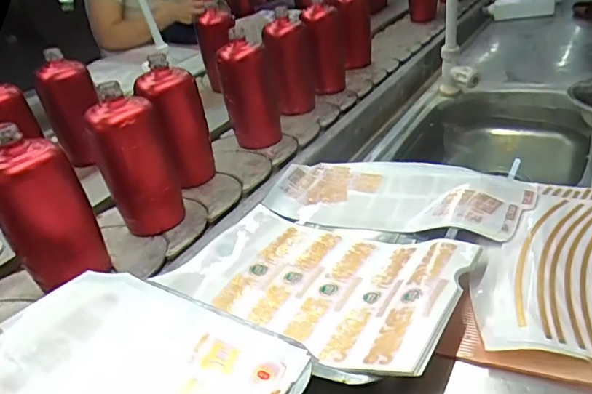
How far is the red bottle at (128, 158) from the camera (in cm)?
62.9
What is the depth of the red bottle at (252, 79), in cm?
84.3
